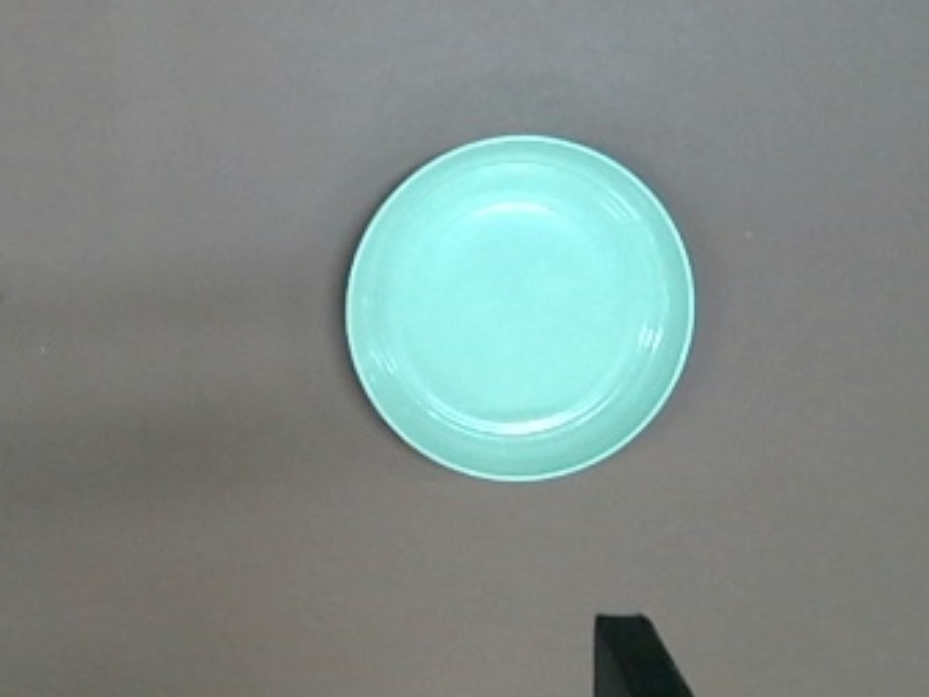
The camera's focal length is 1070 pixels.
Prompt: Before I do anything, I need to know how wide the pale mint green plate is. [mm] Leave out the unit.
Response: 197

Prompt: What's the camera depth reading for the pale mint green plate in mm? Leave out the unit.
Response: 624

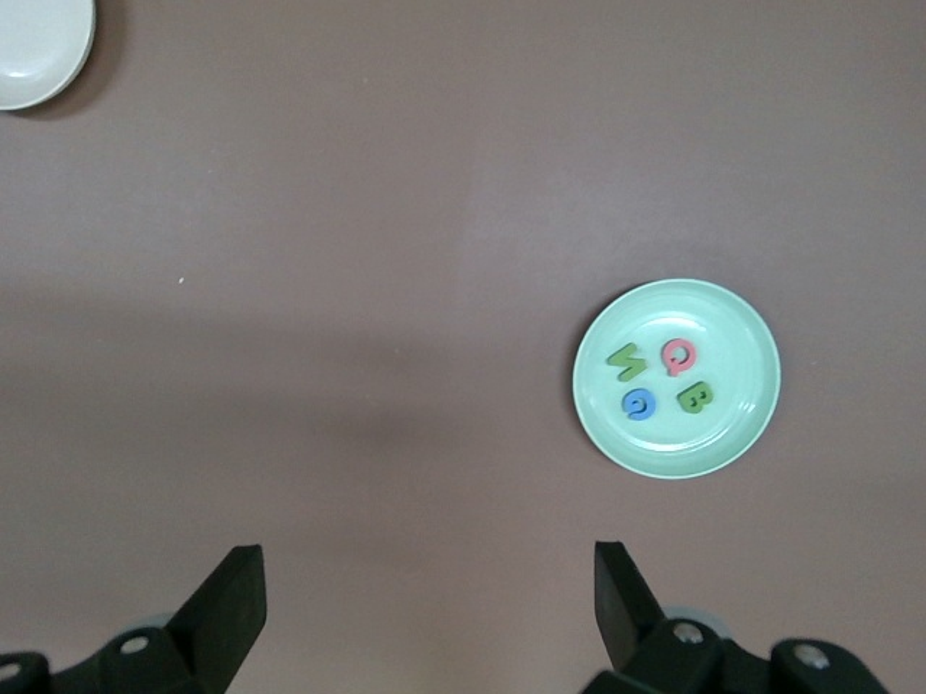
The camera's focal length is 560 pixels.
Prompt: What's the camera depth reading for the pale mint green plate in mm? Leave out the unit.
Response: 565

